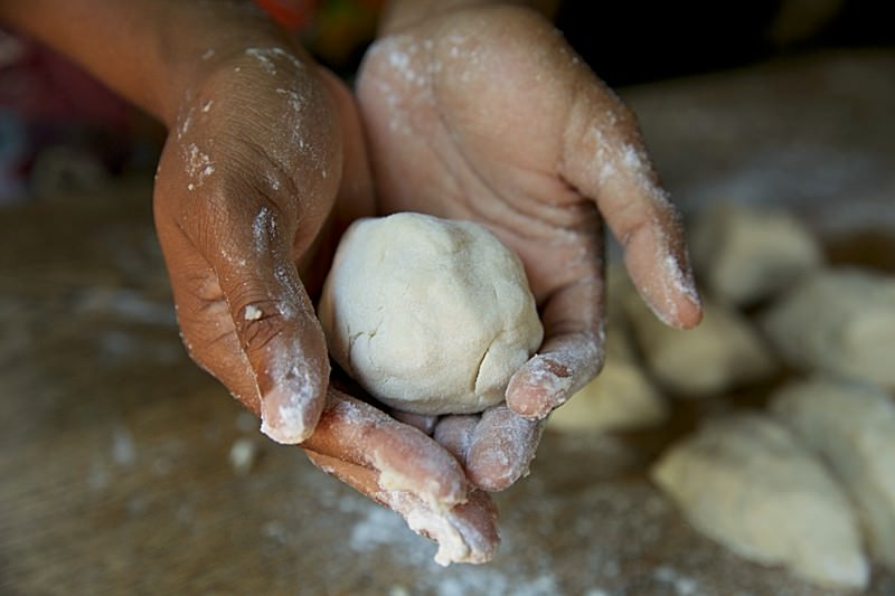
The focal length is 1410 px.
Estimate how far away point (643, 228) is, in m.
0.424
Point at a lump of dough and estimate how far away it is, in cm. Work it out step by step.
Position in the image: (429, 313)
Opposite edges: (332, 264), (525, 360)
Size in the image = √((525 - 332)² + (360 - 264)²) = 216 px
Actual size ≈ 6.2 cm
Distance = focal length × actual size / size in the image = 1410 × 6.2 / 216 = 40.5 cm
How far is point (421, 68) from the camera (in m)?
0.484
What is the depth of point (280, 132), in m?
0.403
